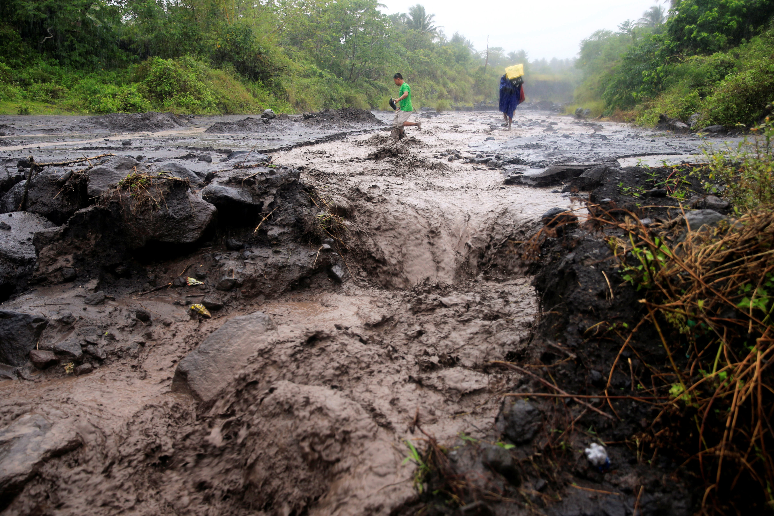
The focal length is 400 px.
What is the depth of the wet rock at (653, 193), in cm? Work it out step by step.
Edges: (642, 194), (666, 194)
Real size ≈ 20.2 cm
Size in the image = 666 - 642 = 24 px
Depth = focal length * real size / size in the image = 400 * 20.2 / 24 = 336.7 cm
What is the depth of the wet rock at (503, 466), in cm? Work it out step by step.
Edges: (481, 446), (519, 472)
Real size ≈ 18.1 cm
Size in the image = sqrt((519 - 481)^2 + (472 - 446)^2) = 46 px
Depth = focal length * real size / size in the image = 400 * 18.1 / 46 = 157.4 cm
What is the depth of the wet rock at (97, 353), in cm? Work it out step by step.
Edges: (86, 346), (106, 357)
Real size ≈ 15.5 cm
Size in the image = sqrt((106 - 86)^2 + (357 - 346)^2) = 23 px
Depth = focal length * real size / size in the image = 400 * 15.5 / 23 = 269.6 cm
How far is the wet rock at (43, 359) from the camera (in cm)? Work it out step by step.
Edges: (29, 356), (58, 359)
Real size ≈ 19.6 cm
Size in the image = sqrt((58 - 29)^2 + (359 - 356)^2) = 29 px
Depth = focal length * real size / size in the image = 400 * 19.6 / 29 = 270.3 cm
